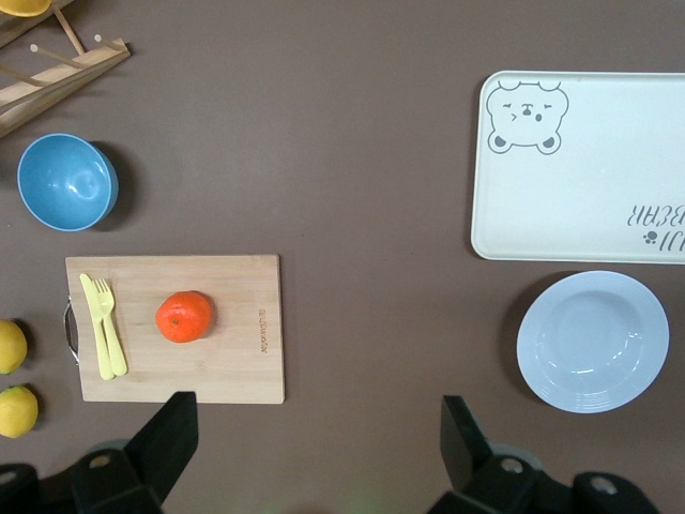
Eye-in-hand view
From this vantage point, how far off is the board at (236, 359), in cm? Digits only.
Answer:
65.1
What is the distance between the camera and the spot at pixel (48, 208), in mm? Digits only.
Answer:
599
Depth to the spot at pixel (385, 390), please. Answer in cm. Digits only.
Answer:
66.4
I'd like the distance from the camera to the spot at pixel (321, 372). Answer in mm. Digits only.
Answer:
662
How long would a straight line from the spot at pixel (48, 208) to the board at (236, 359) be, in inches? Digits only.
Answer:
13.9
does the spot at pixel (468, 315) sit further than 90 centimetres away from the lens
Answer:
No.
